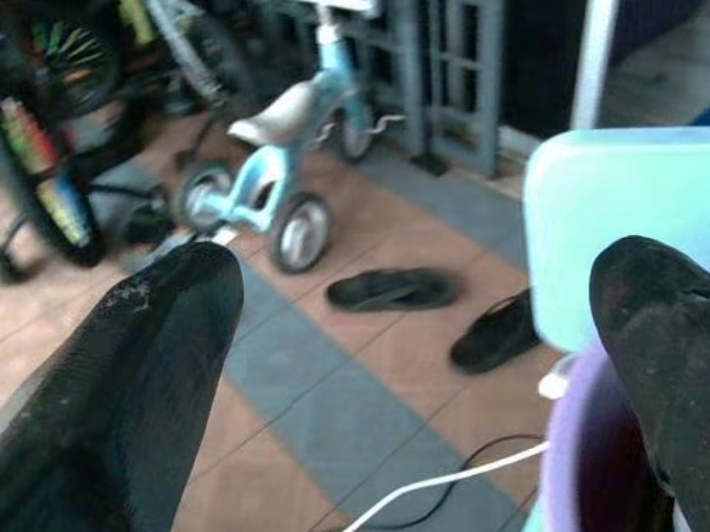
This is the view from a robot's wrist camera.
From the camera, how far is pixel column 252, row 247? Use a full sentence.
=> From where the picture was taken, pixel column 252, row 247 is about 124.8 cm away.
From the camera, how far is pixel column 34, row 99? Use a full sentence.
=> From where the picture was taken, pixel column 34, row 99 is about 123.4 cm away.
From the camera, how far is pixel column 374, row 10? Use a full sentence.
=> From where the picture was taken, pixel column 374, row 10 is about 107.7 cm away.
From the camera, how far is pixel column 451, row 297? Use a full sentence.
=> From where the picture was taken, pixel column 451, row 297 is about 106.2 cm away.
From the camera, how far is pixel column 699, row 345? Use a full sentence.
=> From where the picture was taken, pixel column 699, row 345 is about 6.9 cm away.
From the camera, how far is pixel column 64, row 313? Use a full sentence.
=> From where the picture was taken, pixel column 64, row 313 is about 120.9 cm away.
